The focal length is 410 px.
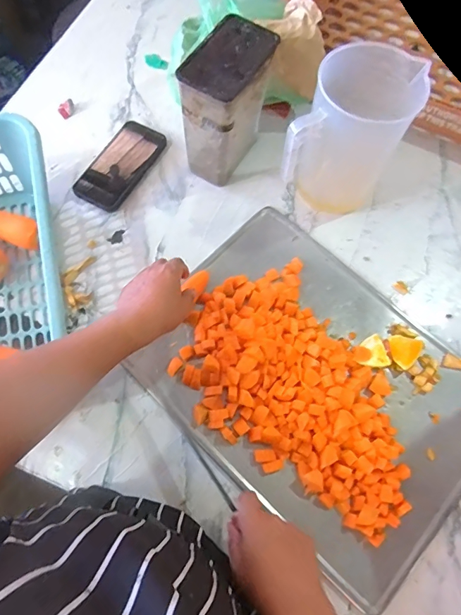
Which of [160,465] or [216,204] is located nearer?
[160,465]

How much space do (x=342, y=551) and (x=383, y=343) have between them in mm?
265

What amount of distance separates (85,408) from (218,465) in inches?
7.37

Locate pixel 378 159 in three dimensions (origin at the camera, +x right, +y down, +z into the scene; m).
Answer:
(0.205, -0.205, 0.566)

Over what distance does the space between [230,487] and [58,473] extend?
214 mm

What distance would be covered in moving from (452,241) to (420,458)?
1.124 ft

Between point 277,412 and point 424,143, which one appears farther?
point 424,143

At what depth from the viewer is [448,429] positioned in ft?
1.77

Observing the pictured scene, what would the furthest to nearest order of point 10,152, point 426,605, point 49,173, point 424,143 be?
point 424,143 → point 49,173 → point 10,152 → point 426,605

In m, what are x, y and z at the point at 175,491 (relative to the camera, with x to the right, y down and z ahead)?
(-0.067, 0.225, 0.502)

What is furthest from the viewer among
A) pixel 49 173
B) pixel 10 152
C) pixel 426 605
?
pixel 49 173

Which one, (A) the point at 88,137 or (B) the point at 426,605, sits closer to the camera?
(B) the point at 426,605

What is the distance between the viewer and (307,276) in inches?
24.12

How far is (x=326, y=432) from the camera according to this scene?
0.51m

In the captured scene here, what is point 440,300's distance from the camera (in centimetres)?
60.7

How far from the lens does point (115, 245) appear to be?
629mm

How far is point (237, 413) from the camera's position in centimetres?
52.6

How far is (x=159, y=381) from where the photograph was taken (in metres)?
0.55

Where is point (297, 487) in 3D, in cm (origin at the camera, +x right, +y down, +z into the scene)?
(8.2, 22.2, 50.5)

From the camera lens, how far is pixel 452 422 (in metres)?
0.54

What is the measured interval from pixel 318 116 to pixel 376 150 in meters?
0.10

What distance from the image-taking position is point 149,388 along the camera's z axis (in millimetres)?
544

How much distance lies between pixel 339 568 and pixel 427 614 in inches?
4.15
